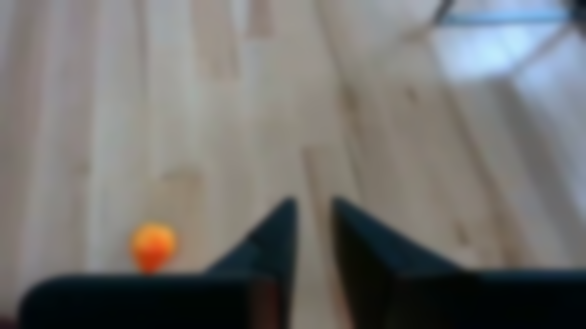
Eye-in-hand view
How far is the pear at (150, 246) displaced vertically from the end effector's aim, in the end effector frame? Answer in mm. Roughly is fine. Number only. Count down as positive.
+70
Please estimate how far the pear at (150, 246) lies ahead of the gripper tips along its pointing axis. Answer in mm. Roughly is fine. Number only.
76
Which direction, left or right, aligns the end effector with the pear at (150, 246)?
left
